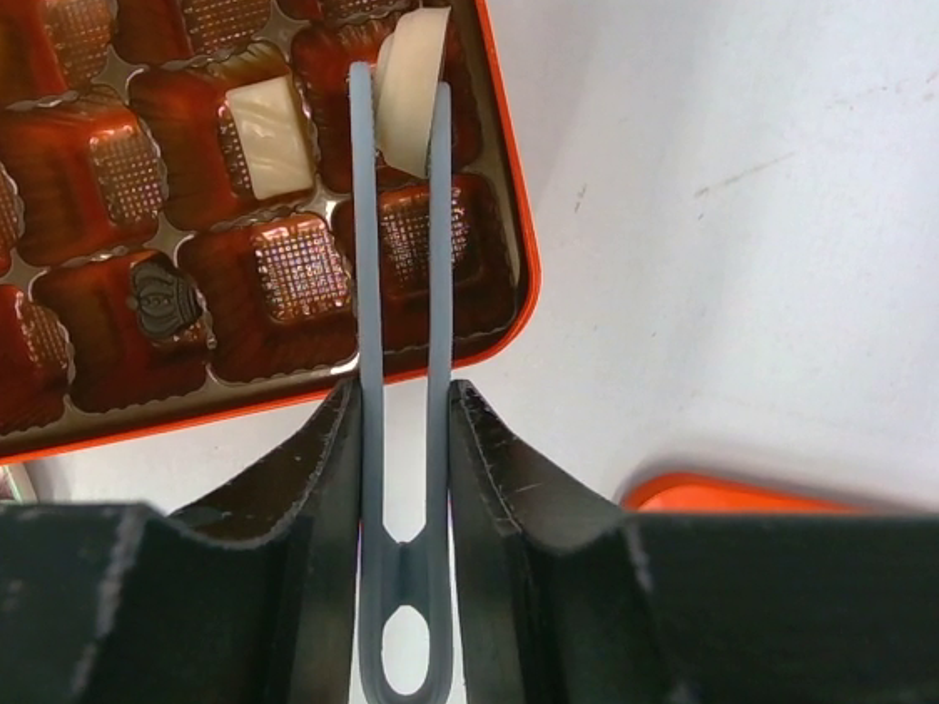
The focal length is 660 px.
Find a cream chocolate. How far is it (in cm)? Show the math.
Location: (408, 87)
Opposite edges: (392, 166), (418, 9)
Size in the image = sqrt((418 - 392)**2 + (166 - 9)**2) = 159 px
Physical size ~ 3.6 cm
Depth = focal length * physical size / size in the image = 660 * 3.6 / 159 = 14.9 cm
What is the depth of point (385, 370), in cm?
16.9
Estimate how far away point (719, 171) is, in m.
0.208
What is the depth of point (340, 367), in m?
0.173
